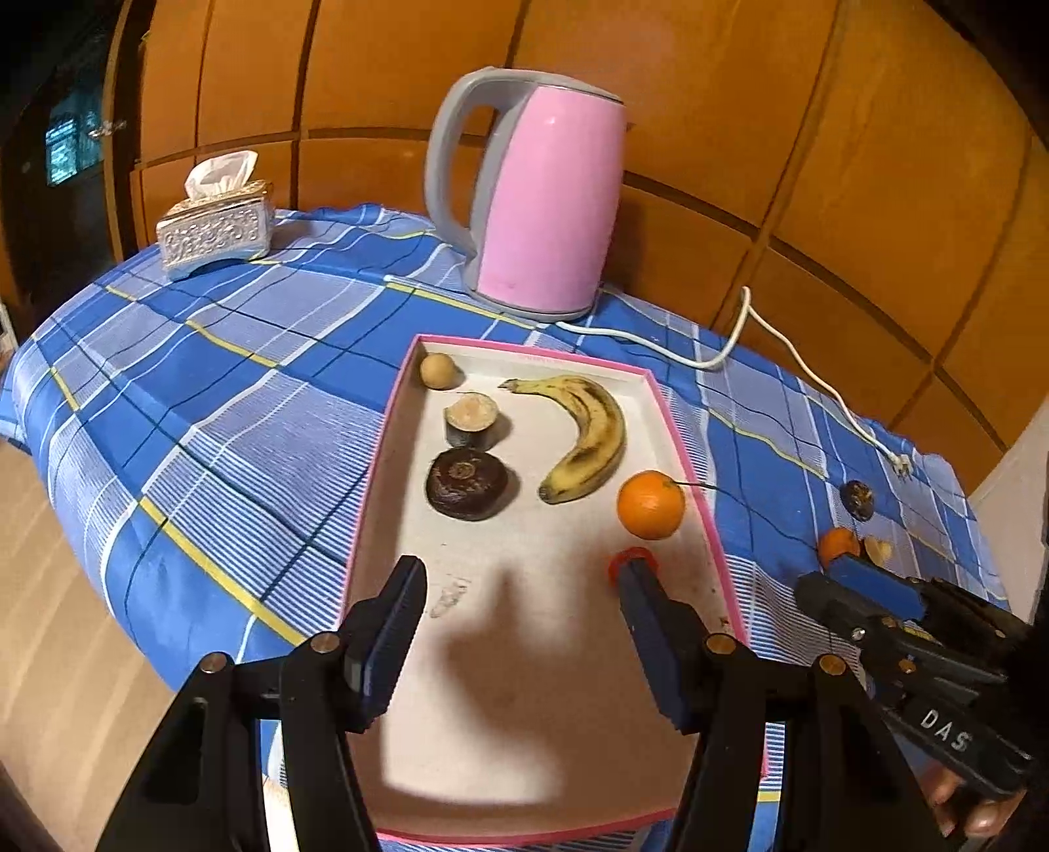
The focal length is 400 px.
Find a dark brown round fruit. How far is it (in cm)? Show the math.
Location: (467, 480)
Edges: (429, 471), (500, 496)
Span in the image = sqrt((500 - 429)^2 + (496 - 471)^2) = 75 px
True span ≈ 3.9 cm
Depth = focal length * true span / span in the image = 400 * 3.9 / 75 = 20.8 cm
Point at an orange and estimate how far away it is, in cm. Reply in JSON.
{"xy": [650, 504], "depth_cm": 21.4}
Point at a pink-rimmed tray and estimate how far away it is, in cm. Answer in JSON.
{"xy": [522, 726], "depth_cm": 14.8}
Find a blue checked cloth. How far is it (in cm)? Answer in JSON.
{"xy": [198, 424], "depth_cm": 21.5}
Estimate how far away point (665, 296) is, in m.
0.504
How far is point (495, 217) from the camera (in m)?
0.314
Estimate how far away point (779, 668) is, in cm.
6.6
